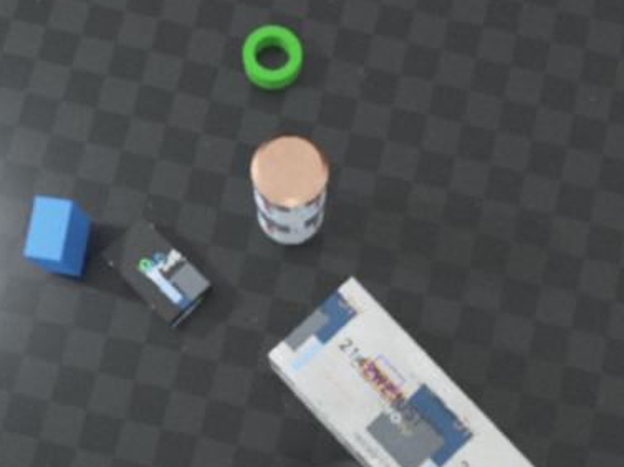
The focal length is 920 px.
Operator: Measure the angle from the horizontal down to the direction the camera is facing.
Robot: 77°
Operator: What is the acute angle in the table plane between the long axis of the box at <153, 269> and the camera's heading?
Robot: 50°
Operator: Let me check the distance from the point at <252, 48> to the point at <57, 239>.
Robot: 231 mm
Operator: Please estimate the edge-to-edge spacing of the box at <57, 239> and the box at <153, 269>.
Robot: 19 mm
